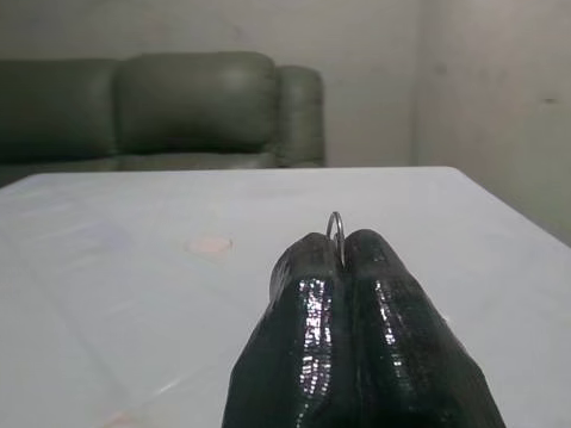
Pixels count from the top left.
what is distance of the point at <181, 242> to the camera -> Looks like 20 inches.
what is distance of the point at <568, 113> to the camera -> Looks like 33 inches.
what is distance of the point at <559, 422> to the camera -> Looks like 9 inches.
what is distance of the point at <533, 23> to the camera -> Looks like 38 inches.
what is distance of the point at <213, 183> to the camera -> Looks like 33 inches.
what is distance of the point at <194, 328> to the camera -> Looks like 13 inches.
